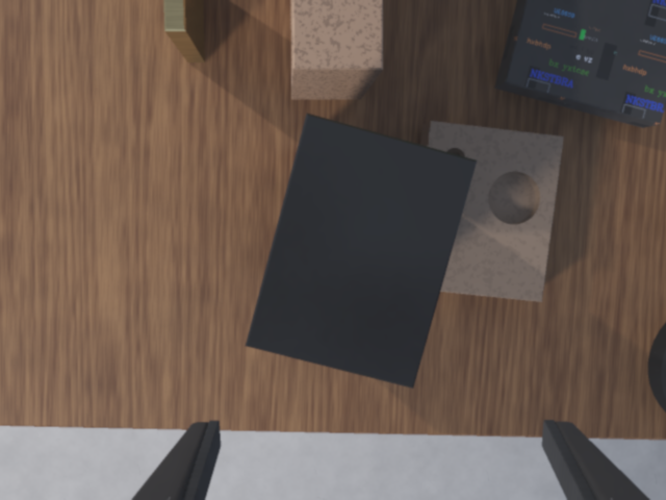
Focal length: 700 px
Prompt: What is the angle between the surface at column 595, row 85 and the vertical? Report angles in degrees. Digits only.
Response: 90

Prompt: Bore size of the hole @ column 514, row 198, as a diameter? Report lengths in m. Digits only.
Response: 0.03

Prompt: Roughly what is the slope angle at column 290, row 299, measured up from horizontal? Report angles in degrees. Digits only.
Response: 0

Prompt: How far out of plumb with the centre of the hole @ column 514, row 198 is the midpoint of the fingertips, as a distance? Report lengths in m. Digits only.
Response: 0.13

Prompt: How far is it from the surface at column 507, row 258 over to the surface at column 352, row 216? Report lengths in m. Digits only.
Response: 0.20

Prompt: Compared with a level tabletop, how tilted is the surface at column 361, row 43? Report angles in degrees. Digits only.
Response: 0

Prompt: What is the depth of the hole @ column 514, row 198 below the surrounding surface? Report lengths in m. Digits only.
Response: 0.01

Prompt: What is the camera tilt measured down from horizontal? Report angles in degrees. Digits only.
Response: 84

